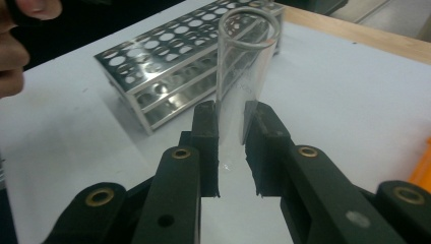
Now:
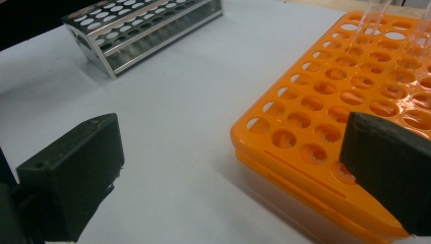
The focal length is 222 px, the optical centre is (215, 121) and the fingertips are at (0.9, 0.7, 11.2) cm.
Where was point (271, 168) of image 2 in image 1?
out of view
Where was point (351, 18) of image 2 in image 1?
out of view
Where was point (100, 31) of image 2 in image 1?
[141, 86]
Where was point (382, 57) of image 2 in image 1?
out of view
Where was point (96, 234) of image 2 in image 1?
out of view
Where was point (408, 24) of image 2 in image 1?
out of view
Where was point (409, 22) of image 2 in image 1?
out of view
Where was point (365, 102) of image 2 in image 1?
out of view
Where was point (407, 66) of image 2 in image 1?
out of view
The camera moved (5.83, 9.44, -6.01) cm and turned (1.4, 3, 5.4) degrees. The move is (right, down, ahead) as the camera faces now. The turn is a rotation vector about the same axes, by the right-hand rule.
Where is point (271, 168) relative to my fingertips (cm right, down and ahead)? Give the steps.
Match in image 1: out of view, so can't triangulate
Estimated depth ≈ 15.7 cm
Right of the camera = (x - centre x) · depth / focal length = (271 - 215) · 15.7 / 222 = 4.0 cm
Down from the camera = (y - centre y) · depth / focal length = (168 - 121) · 15.7 / 222 = 3.3 cm
From the fingertips = (right, down, depth) - fingertips = (4.0, 3.3, 15.7) - (0.9, 0.7, 11.2) = (3.1, 2.6, 4.5) cm
Between the fingers? no
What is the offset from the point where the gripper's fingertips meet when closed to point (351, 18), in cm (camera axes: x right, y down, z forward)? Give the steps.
Match in image 1: out of view, so can't triangulate
Estimated depth ≈ 26.6 cm
Right of the camera ≈ 16.5 cm
Down from the camera ≈ -12.5 cm
From the fingertips = (right, down, depth) - fingertips = (16.5, -12.5, 26.6) - (0.9, 0.7, 11.2) = (15.6, -13.2, 15.4) cm
Between the fingers? no
